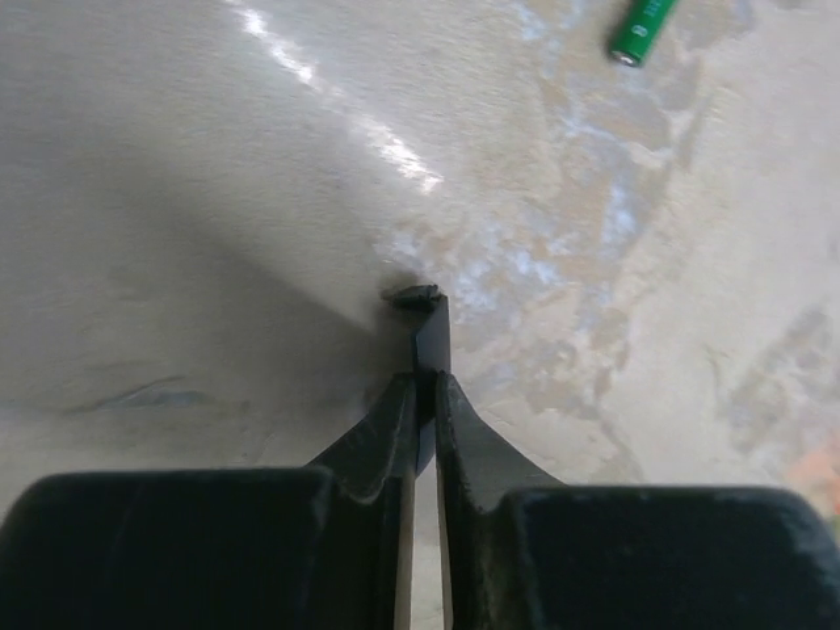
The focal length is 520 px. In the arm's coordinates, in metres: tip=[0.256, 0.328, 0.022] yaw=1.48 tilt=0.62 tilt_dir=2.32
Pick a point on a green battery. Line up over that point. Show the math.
Green battery: pixel (634, 40)
Where the gripper would land: (407, 364)
Error right in the image: about 0.061 m
Error up in the image: about 0.090 m
Image right, in the arm's axes = (cos(yaw), sin(yaw)) = (cos(1.48), sin(1.48)) = (0.091, 0.996)
Image up, in the arm's axes = (-sin(yaw), cos(yaw)) = (-0.996, 0.091)
Move = error right * image right + error up * image up = 0.061 * (0.091, 0.996) + 0.090 * (-0.996, 0.091) = (-0.084, 0.069) m
New position = tip + move = (0.256, 0.328) + (-0.084, 0.069) = (0.172, 0.397) m
Distance to move = sqrt((-0.084)^2 + 0.069^2) = 0.109 m
Lined up already (within 0.02 m)? 0.109 >= 0.02, so no
